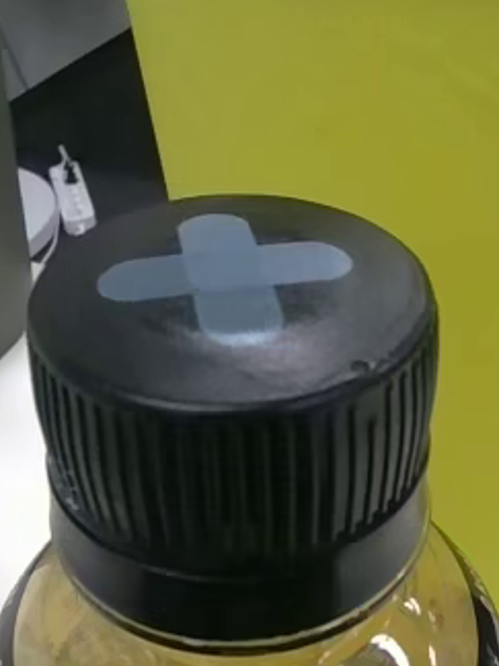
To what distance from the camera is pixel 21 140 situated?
7.913ft

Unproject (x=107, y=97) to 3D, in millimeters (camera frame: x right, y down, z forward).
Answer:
(-448, -739, 2646)

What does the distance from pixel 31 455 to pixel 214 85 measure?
0.236 m

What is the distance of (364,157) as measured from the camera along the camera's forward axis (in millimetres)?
132

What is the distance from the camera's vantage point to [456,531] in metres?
0.185

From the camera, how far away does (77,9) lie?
2.842 m

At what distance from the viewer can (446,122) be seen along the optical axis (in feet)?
0.401

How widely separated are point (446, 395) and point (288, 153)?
5.6cm

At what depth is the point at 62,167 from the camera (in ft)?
7.179

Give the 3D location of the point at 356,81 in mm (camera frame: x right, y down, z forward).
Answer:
(16, -37, 125)

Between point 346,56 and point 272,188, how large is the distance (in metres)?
0.030

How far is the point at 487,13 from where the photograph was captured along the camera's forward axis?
0.359 feet

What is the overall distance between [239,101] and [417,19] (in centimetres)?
3.7

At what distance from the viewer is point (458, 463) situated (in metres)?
0.169

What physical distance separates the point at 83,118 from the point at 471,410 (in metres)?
2.527

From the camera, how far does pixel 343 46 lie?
122mm

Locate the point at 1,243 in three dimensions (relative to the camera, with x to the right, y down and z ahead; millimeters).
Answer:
(-115, -41, 381)

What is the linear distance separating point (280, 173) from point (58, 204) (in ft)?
6.479
